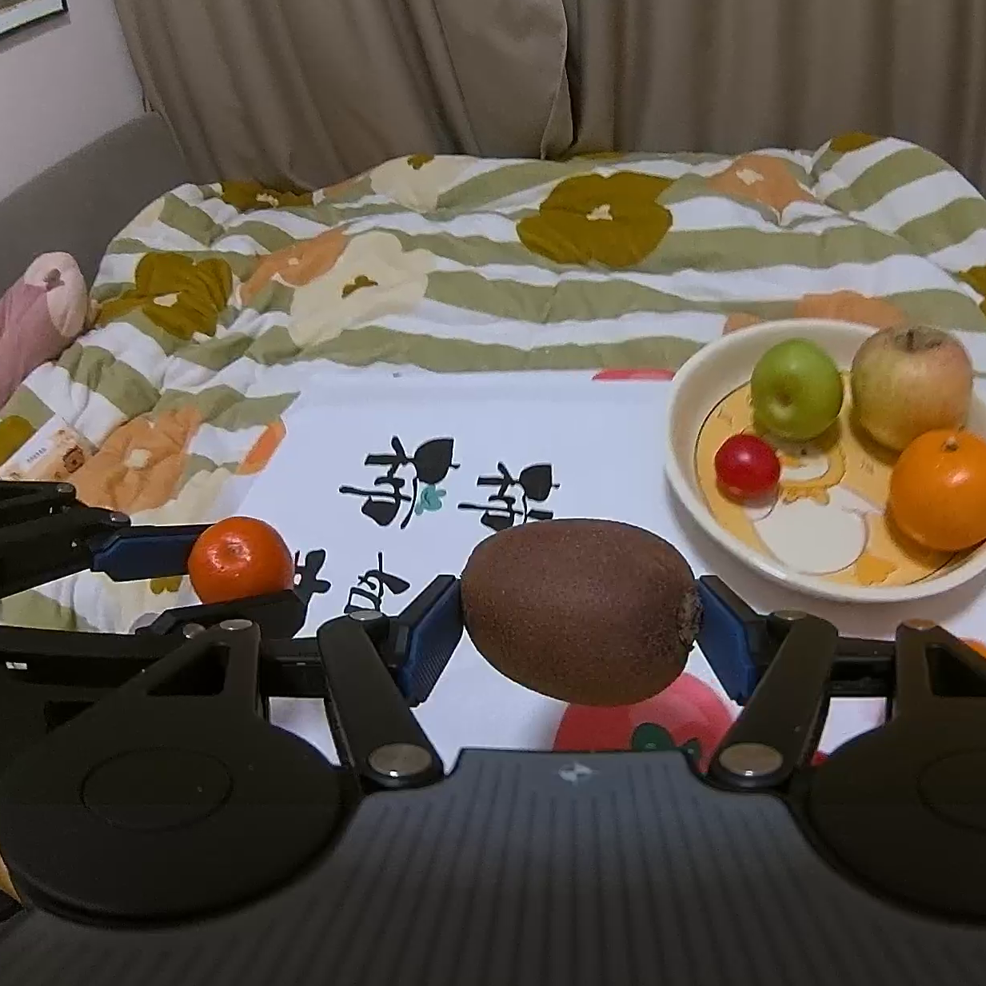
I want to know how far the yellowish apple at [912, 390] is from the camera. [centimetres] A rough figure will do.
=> 26 centimetres
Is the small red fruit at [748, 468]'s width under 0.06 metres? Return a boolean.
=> true
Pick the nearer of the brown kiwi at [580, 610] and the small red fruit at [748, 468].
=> the brown kiwi
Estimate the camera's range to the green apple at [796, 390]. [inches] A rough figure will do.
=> 11 inches
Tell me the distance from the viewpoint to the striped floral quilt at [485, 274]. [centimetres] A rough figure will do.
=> 86 centimetres
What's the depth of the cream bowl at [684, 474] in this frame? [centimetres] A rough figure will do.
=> 28 centimetres
